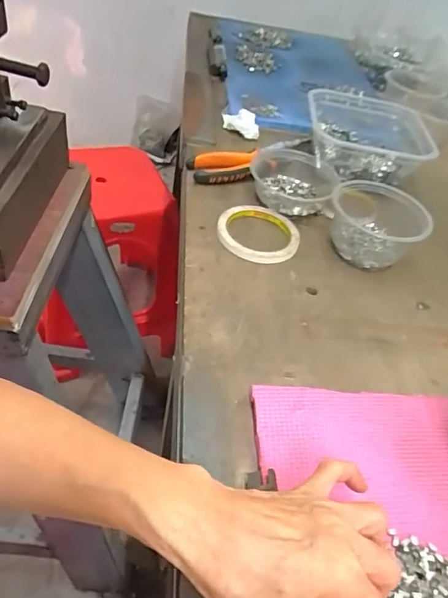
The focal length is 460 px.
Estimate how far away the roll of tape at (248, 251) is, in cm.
55.2
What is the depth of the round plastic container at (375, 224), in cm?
56.7
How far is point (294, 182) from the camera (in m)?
0.595
